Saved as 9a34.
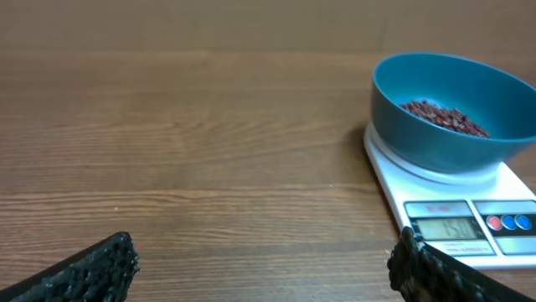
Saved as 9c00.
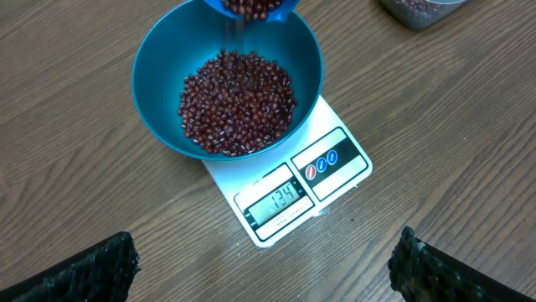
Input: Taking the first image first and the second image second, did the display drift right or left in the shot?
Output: left
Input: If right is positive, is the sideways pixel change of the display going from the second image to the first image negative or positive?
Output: positive
